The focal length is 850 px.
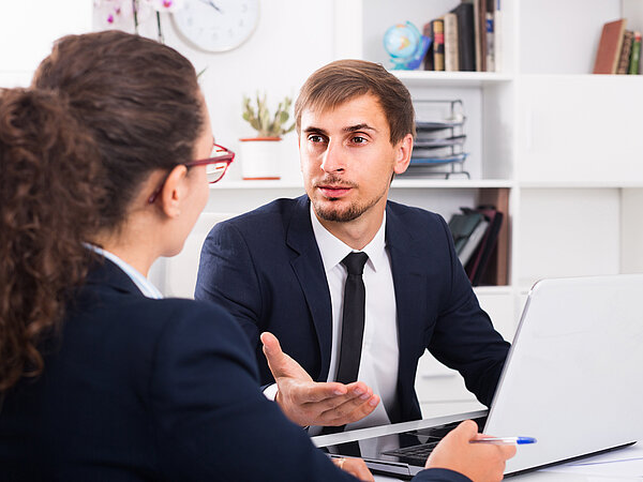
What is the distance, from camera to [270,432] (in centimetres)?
77

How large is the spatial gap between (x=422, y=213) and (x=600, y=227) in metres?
1.74

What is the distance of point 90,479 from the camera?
77cm

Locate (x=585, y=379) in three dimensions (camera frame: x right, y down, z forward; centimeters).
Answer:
(36, 19, 116)

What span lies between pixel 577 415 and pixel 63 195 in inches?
30.2

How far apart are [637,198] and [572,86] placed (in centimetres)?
57

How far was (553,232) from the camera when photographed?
3.41m

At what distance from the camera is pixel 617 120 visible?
3.14 m

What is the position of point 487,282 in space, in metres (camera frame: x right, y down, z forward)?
(0.62, 0.15, 3.16)

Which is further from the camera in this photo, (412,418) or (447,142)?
(447,142)

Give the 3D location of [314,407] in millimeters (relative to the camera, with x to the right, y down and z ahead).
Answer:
(-10, 248, 1259)

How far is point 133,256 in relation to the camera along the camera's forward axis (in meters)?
0.91

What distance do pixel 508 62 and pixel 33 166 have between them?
2541 mm

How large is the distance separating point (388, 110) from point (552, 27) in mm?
1713

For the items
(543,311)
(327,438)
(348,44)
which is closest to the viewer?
(543,311)

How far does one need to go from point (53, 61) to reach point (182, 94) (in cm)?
14

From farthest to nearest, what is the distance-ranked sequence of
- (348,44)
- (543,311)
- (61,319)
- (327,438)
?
(348,44)
(327,438)
(543,311)
(61,319)

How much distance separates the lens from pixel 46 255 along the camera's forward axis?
2.52ft

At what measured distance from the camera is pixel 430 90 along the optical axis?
10.6ft

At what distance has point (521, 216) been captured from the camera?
11.1 feet

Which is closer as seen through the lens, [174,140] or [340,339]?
[174,140]

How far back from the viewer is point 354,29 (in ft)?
9.78
